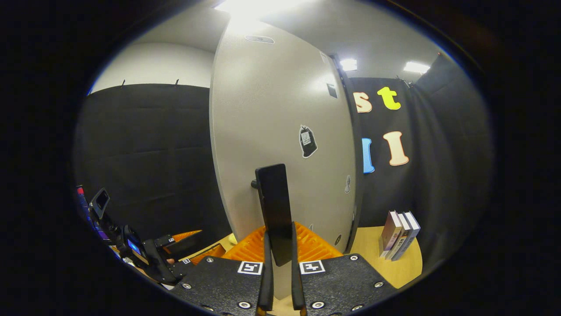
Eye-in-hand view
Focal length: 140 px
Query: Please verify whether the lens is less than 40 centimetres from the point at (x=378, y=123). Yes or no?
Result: No
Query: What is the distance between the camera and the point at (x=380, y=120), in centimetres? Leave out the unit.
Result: 78.9
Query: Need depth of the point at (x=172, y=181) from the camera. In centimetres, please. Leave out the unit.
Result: 65.8
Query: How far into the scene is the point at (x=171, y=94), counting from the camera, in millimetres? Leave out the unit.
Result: 596
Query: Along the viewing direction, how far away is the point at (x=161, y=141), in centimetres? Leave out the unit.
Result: 59.3
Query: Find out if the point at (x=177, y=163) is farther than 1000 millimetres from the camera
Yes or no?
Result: No
